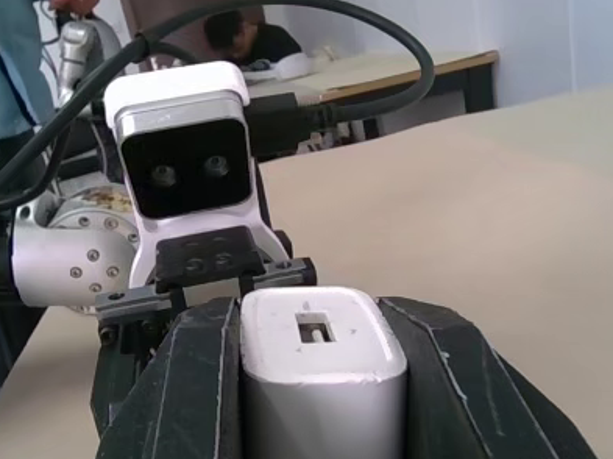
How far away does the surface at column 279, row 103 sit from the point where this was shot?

Close to 22.5 centimetres.

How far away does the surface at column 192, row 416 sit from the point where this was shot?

Close to 6.3 centimetres.

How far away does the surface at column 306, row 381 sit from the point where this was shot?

Close to 7.5 centimetres.

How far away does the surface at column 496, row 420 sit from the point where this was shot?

Close to 6.4 centimetres.

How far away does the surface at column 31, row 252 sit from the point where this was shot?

Close to 28.5 centimetres.

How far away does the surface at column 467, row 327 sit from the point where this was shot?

Close to 8.0 centimetres.

